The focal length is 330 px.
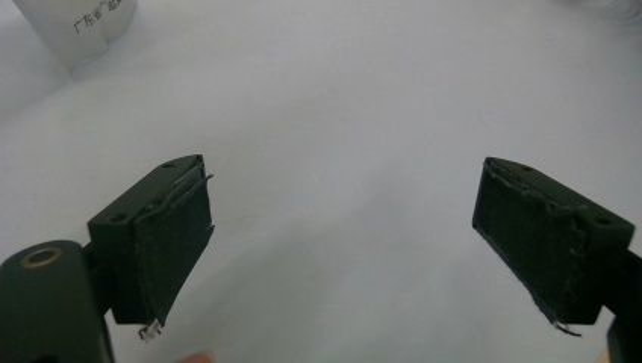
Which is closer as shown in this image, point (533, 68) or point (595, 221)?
point (595, 221)

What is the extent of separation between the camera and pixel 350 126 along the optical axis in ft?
0.567

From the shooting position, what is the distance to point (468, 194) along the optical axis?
159 millimetres

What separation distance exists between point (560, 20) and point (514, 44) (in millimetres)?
58

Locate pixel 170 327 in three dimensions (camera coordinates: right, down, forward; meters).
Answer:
(-0.054, 0.052, 0.117)

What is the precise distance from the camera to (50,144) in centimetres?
15.0

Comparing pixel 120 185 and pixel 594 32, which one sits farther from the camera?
pixel 594 32

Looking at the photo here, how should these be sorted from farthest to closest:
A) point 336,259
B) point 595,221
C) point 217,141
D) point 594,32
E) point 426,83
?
point 594,32
point 426,83
point 217,141
point 336,259
point 595,221

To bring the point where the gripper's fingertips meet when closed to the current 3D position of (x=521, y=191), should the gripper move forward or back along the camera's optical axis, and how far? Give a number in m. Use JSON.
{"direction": "back", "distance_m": 0.031}

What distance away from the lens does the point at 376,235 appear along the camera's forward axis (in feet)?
0.471

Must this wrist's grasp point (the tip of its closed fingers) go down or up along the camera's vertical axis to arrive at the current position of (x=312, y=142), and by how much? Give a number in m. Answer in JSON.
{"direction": "up", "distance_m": 0.021}

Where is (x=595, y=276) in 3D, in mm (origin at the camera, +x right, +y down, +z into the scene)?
(56, 19, 67)

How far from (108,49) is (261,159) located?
0.114 m

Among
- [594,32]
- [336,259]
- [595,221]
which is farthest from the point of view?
[594,32]

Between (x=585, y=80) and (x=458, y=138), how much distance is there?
0.368 ft

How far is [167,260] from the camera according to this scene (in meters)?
0.077

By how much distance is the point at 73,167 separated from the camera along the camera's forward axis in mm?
146

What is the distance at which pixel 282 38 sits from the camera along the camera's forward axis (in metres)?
0.202

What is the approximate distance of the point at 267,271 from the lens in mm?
131

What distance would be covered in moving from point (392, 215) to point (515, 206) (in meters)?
0.069

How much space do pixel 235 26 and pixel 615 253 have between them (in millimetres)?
210

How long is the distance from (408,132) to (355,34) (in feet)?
0.267

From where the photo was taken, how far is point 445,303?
13.2 centimetres

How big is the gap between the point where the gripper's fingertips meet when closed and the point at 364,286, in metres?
0.046

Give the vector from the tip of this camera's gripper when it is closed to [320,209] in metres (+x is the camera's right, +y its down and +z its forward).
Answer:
(-0.010, 0.010, 0.036)

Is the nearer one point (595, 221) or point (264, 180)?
point (595, 221)

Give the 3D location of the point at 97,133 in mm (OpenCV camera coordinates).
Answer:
(-107, -23, 156)
